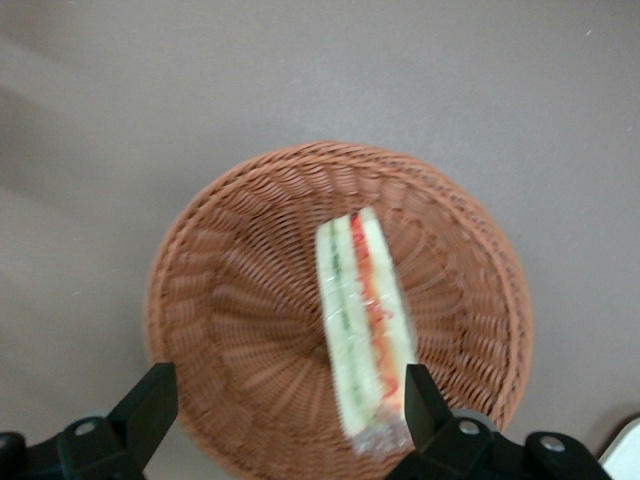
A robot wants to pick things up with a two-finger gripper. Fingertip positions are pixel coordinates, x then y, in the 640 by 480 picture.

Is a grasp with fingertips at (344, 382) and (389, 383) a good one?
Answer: No

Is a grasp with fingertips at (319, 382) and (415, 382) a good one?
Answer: Yes

